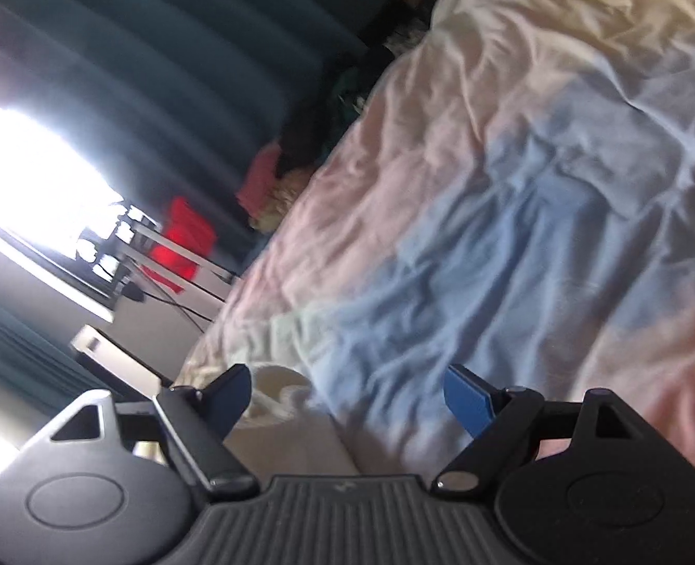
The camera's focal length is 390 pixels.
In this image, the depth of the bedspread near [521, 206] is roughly 10.3 inches.
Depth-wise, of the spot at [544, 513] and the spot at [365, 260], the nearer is the spot at [544, 513].
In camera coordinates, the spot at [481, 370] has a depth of 8.7 inches.
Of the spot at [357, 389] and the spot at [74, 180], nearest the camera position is the spot at [357, 389].
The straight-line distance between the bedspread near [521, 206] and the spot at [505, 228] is 0.9 inches.
